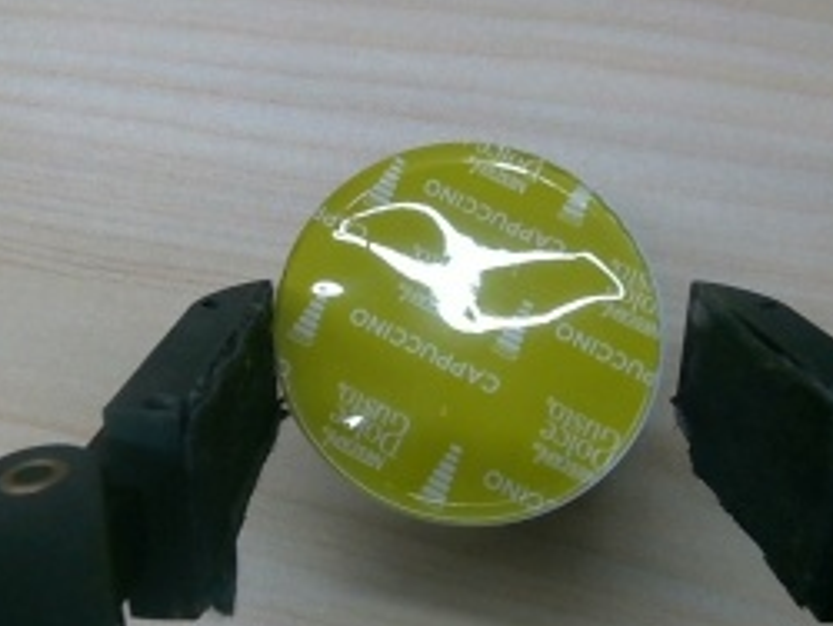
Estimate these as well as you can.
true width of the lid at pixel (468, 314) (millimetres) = 44
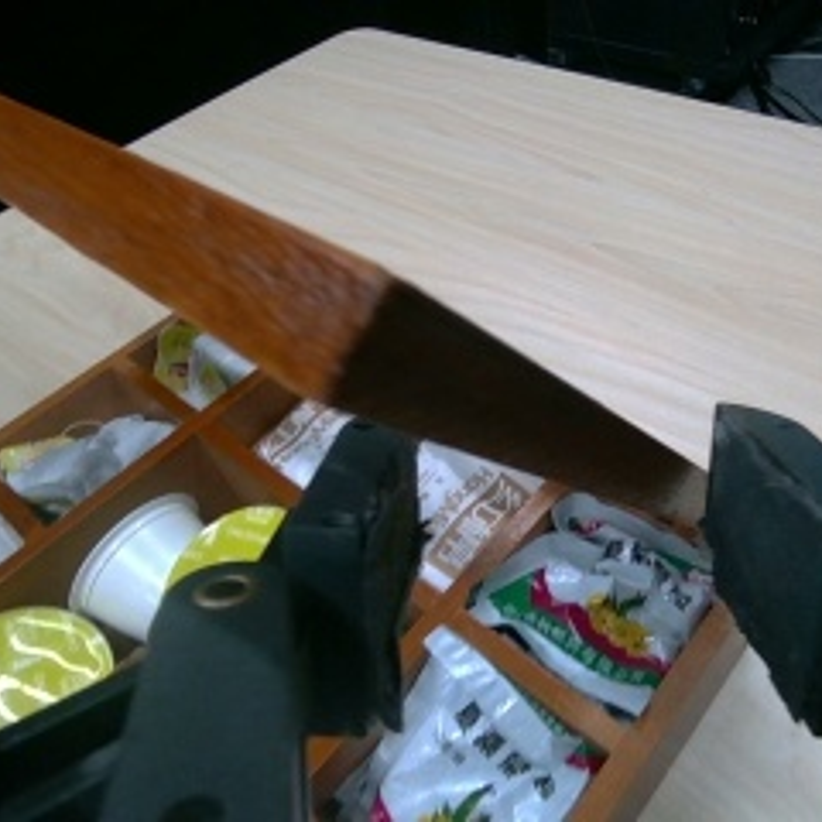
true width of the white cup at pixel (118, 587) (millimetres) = 23
